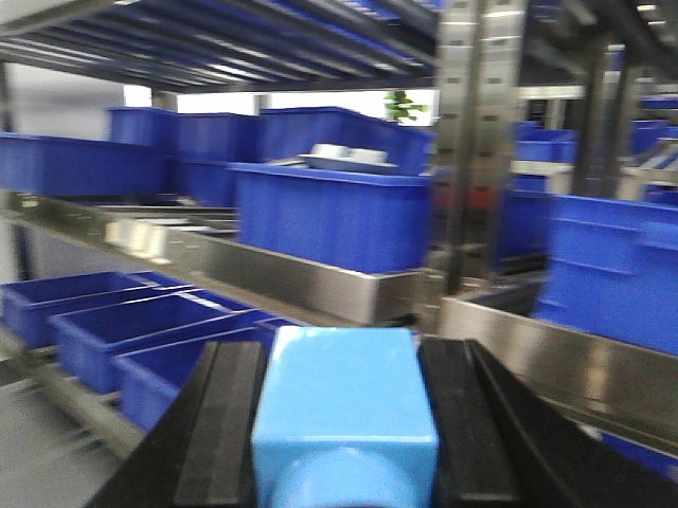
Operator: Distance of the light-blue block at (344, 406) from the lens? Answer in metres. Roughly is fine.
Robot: It's roughly 0.09 meters from the lens.
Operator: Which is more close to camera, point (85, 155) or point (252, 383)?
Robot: Point (252, 383), it seems.
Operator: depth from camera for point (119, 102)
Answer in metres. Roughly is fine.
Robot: About 2.25 meters from the camera.
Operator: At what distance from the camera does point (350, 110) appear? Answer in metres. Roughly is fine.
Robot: Estimated at 1.42 meters.
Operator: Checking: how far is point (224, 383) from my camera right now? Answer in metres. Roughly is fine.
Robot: Somewhere near 0.10 meters.
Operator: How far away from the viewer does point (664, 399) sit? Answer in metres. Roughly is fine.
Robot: I'd estimate 0.53 meters.
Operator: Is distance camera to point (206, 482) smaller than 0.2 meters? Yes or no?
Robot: yes
